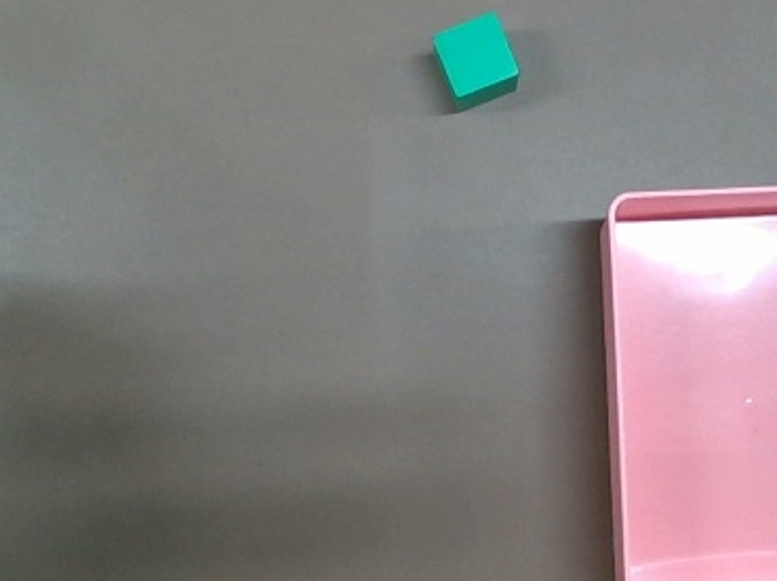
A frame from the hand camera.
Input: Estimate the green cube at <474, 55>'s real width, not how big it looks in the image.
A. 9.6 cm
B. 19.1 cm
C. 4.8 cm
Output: C
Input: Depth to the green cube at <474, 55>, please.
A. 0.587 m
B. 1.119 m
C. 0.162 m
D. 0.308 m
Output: A
